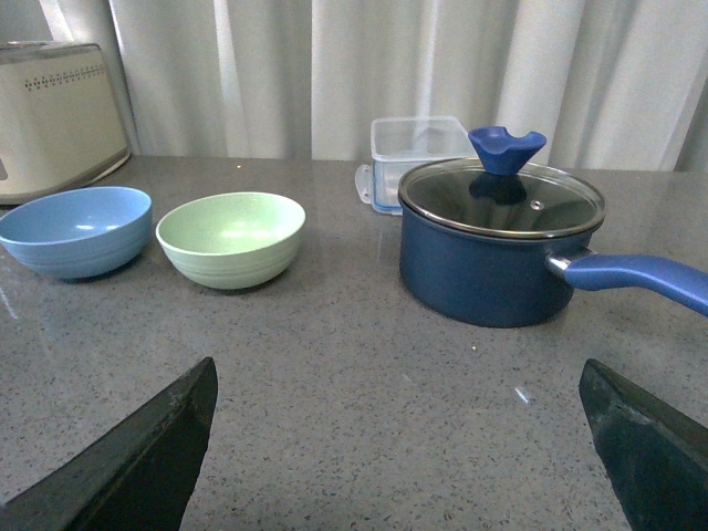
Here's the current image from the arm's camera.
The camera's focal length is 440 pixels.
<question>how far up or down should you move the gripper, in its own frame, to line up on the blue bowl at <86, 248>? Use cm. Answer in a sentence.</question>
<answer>The TCP, moving up or down in the end effector's frame to center on the blue bowl at <86, 248>, needs to go 10.5 cm down.</answer>
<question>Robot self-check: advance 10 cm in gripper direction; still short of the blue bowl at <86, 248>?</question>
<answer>yes</answer>
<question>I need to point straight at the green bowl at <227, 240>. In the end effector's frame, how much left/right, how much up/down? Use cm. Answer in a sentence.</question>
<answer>The alignment correction needed for the green bowl at <227, 240> in the end effector's frame is 14.4 cm to the left and 13.7 cm down.</answer>
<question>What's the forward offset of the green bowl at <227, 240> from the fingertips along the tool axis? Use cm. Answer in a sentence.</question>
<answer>The along-axis distance from the fingertips to the green bowl at <227, 240> works out to 34.5 cm.</answer>
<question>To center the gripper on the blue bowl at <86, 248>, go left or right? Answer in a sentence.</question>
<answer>Relative to the gripper, the blue bowl at <86, 248> is on the left.</answer>
